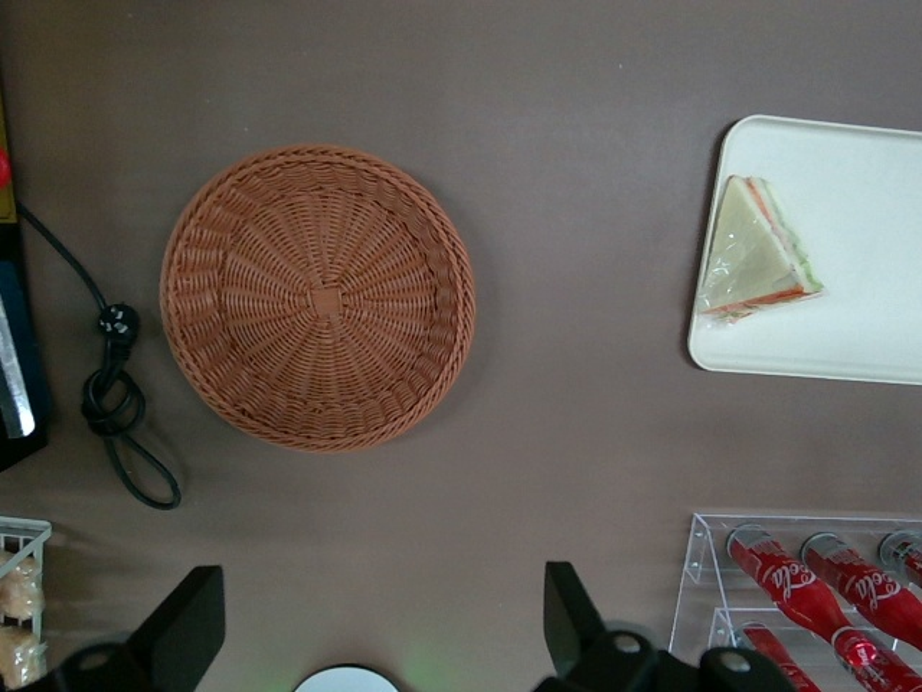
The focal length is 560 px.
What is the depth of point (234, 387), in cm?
55.6
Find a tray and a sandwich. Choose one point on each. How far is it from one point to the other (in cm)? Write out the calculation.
Tray: pixel (865, 310), depth ≈ 62.0 cm
Sandwich: pixel (757, 251), depth ≈ 59.6 cm
Difference in the image plane ≈ 14.7 cm
Depth difference = 62.0 - 59.6 = 2.4 cm
Straight-line distance = √(difference in the image plane² + depth difference²) = √(14.7² + 2.4²) = 14.9 cm
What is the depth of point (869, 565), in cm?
61.5
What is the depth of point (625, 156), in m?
0.569
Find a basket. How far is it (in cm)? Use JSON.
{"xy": [319, 294], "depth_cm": 56.9}
